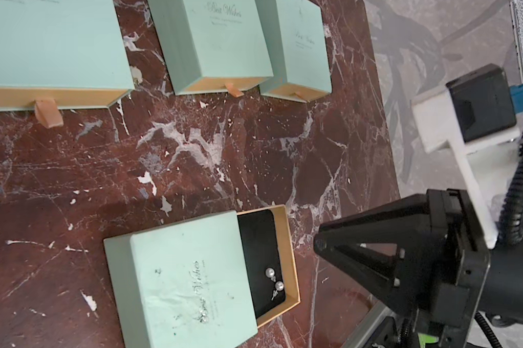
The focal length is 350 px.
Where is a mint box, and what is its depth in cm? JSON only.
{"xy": [178, 274], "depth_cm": 21.7}
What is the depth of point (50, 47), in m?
0.174
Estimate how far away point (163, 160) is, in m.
0.263
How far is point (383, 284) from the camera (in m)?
0.244
